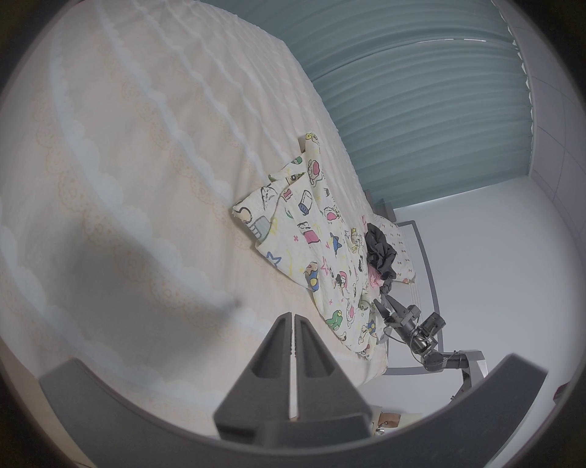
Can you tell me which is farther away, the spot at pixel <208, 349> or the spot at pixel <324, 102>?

The spot at pixel <324, 102>

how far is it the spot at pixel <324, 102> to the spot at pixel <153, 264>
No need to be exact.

168 centimetres

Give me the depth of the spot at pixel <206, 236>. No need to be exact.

12 centimetres

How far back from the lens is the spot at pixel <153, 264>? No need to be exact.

8 centimetres

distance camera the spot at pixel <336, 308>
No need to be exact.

26 centimetres

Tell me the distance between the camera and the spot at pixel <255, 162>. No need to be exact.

19 centimetres

